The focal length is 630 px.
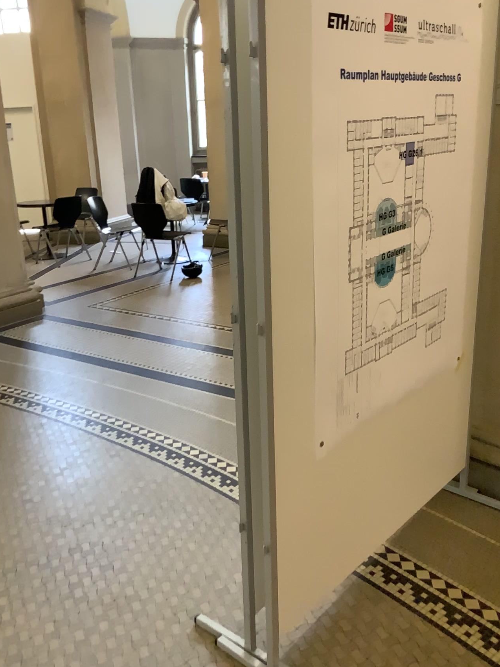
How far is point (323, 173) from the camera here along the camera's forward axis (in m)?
1.52

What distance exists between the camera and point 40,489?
2.79 metres

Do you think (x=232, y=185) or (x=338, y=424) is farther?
(x=338, y=424)

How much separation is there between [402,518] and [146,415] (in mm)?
1658

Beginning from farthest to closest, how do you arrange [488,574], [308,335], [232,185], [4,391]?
[4,391], [488,574], [308,335], [232,185]

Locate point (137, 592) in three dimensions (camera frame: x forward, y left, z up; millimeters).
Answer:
(2164, 383, -880)

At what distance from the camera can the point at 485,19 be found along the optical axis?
206cm

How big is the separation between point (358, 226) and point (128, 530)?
1539 mm

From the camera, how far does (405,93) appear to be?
1.75 meters

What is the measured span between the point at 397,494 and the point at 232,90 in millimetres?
1470

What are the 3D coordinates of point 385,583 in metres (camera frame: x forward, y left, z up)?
(2.16, -0.46, -0.84)

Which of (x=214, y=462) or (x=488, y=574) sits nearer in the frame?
(x=488, y=574)

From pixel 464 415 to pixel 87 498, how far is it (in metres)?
1.62

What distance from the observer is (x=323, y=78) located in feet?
4.80

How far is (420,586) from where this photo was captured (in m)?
2.14

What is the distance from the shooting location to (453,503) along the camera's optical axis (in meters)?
2.60

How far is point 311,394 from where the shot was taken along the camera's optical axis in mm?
1671

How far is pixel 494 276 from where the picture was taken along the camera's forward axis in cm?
246

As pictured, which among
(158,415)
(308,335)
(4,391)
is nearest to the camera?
(308,335)

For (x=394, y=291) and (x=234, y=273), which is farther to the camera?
(x=394, y=291)

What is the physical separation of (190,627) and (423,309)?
4.12ft

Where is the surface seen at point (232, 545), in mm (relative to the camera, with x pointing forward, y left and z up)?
(2375, 68, -790)

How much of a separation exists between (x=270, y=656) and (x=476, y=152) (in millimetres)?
1741
